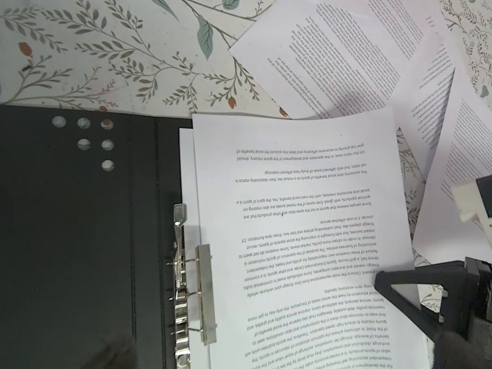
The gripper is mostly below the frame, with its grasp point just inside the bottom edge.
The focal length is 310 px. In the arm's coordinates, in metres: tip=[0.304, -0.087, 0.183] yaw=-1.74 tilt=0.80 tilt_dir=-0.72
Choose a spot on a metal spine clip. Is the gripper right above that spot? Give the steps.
Metal spine clip: at (186, 293)
Where the gripper would land: (181, 284)
Error right in the picture ≈ 0.004 m
Error up in the picture ≈ -0.007 m
Picture right, in the arm's axes = (cos(yaw), sin(yaw)) = (cos(-1.74), sin(-1.74)) = (-0.168, -0.986)
Picture up, in the arm's axes = (-sin(yaw), cos(yaw)) = (0.986, -0.168)
Move = error right · picture right + error up · picture up = 0.004 · (-0.168, -0.986) + (-0.007) · (0.986, -0.168) = (-0.008, -0.003) m
Goal = tip + move = (0.304, -0.087) + (-0.008, -0.003) = (0.296, -0.090) m
Distance to move = √((-0.008)² + (-0.003)²) = 0.009 m
Lined up (within 0.02 m)? 0.009 < 0.02, so yes
